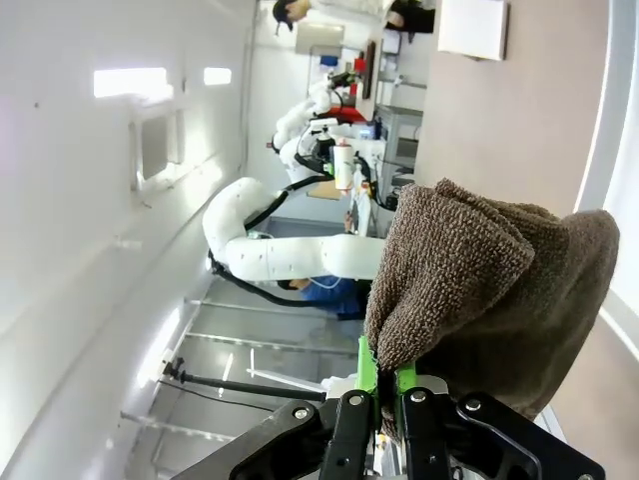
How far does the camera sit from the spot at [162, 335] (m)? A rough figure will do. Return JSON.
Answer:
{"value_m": 3.3}
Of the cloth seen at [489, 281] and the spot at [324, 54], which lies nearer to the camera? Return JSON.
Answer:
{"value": "cloth seen at [489, 281]"}
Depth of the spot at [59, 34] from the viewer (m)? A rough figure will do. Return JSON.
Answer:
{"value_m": 1.4}
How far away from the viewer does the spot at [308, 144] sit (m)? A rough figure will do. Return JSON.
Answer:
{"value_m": 1.0}
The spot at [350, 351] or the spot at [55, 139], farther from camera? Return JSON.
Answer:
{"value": "spot at [350, 351]"}
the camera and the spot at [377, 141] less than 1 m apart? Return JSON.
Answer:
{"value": false}
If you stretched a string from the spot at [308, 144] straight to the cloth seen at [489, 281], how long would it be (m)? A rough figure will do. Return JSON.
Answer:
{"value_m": 1.0}
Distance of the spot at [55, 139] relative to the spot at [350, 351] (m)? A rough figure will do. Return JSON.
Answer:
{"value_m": 3.4}
